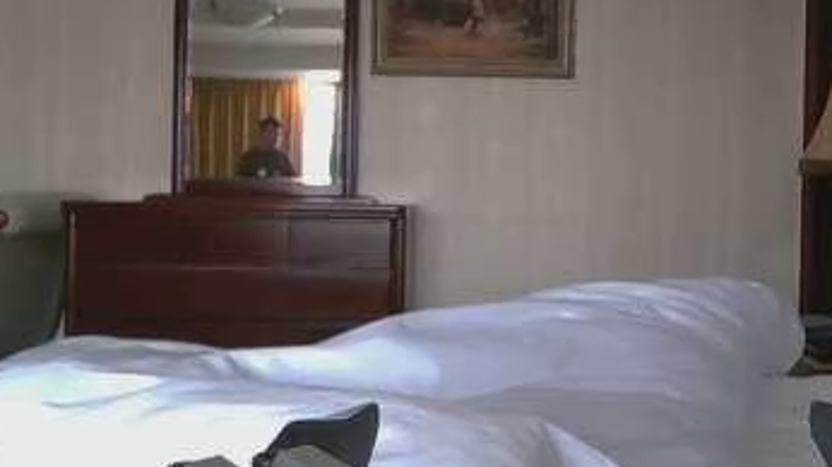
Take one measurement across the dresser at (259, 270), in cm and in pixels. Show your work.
True size ≈ 111.9 cm
Edges: (68, 270), (405, 270)
Size in pixels = 405 − 68 = 337 px
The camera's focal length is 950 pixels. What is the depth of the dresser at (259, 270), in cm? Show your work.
Depth = focal length × true size ÷ size in pixels = 950 × 111.9 ÷ 337 = 315.4 cm
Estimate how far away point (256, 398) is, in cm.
46.6
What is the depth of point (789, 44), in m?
3.772
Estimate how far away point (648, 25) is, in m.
3.736
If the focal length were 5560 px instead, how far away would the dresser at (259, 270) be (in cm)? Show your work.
Depth = focal length × true size ÷ size in pixels = 5560 × 111.9 ÷ 337 = 1846.2 cm
